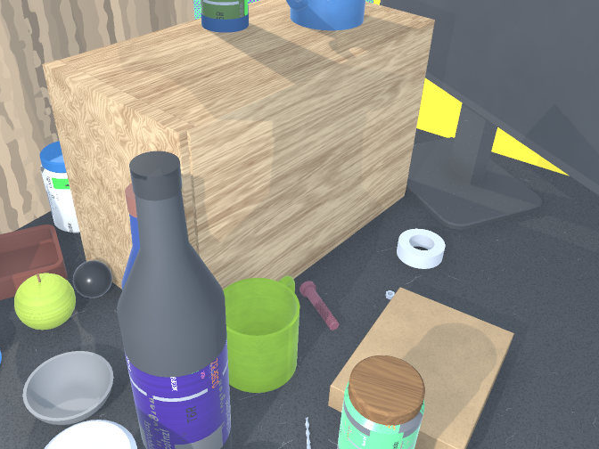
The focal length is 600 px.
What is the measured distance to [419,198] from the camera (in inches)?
34.32

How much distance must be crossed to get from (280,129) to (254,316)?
0.20 meters

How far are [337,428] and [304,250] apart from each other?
227mm

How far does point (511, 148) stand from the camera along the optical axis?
1773 millimetres

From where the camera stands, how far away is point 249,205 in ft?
1.96

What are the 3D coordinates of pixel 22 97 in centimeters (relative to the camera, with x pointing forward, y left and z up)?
(97.9, 45.3, 20.8)

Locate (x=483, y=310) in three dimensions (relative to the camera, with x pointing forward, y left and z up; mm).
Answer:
(702, -214, -100)

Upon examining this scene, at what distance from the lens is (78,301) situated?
2.254 ft

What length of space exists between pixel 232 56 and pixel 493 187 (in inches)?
18.38

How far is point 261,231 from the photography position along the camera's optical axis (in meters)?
0.63

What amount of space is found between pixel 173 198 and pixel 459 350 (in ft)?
1.21

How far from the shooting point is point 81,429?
0.41 metres

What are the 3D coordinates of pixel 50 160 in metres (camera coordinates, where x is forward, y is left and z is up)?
(0.726, 0.302, 0.077)

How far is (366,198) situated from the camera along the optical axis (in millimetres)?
796

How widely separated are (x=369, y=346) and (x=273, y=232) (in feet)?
0.52

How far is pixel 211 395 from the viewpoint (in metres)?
0.45

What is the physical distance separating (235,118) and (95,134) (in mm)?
151

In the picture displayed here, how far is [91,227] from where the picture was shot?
2.250ft
